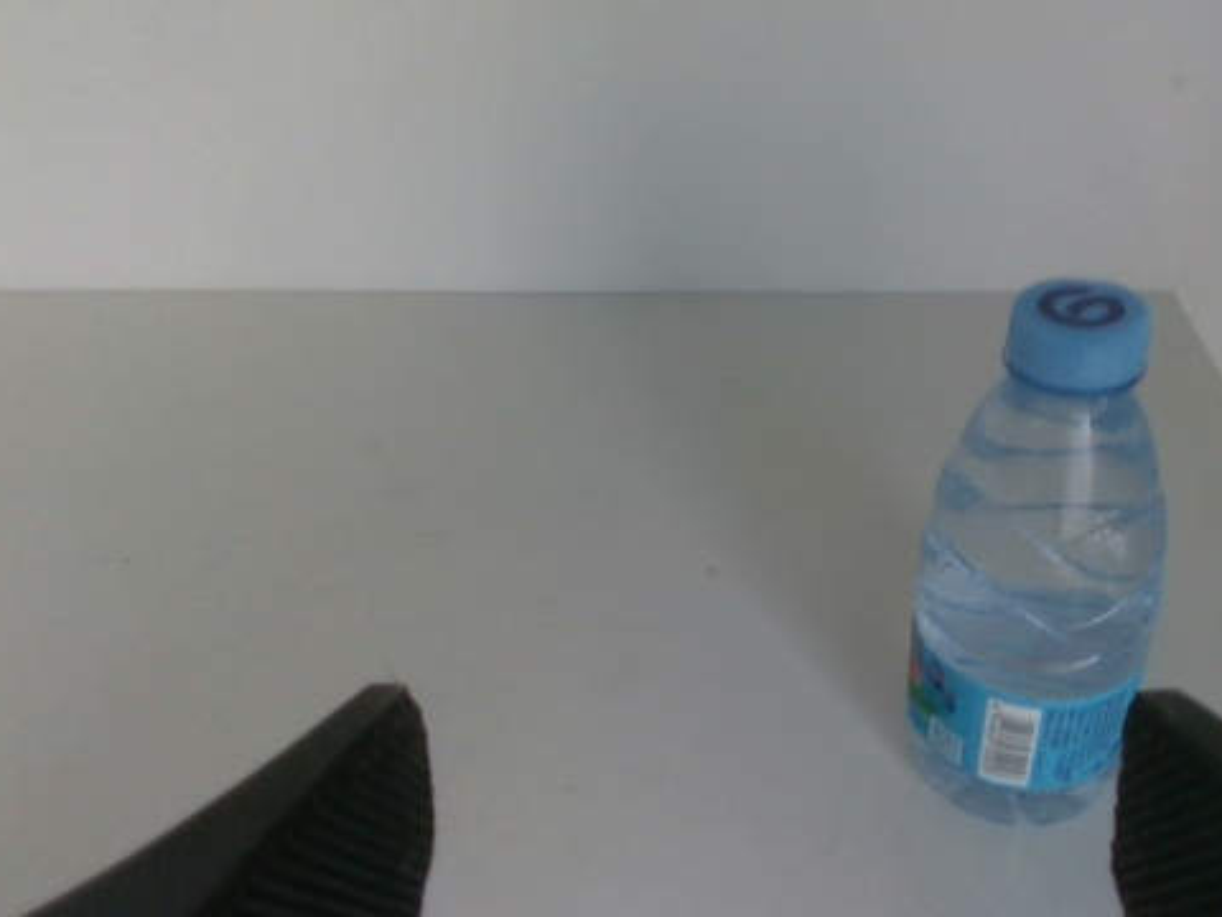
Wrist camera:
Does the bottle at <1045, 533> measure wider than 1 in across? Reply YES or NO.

YES

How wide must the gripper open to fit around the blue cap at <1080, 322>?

Approximately 3.0 cm

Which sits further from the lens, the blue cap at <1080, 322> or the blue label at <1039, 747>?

The blue label

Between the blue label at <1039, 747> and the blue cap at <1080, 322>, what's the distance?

Approximately 12.4 cm

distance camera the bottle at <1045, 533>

Approximately 28.5 cm

